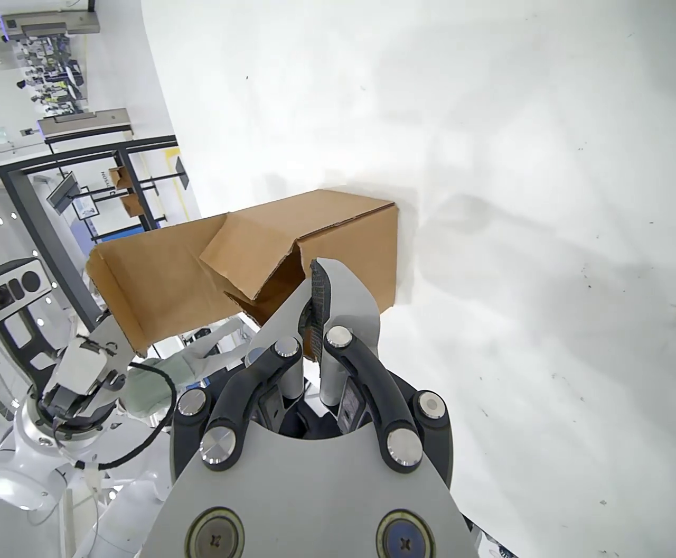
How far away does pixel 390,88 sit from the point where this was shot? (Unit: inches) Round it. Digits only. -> 5
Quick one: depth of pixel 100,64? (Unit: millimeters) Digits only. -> 3243
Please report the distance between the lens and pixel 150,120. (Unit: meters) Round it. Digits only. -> 2.82
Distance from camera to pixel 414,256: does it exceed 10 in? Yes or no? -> no
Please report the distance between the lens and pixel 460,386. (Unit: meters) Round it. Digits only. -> 0.18
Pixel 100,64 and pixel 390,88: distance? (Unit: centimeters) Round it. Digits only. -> 522
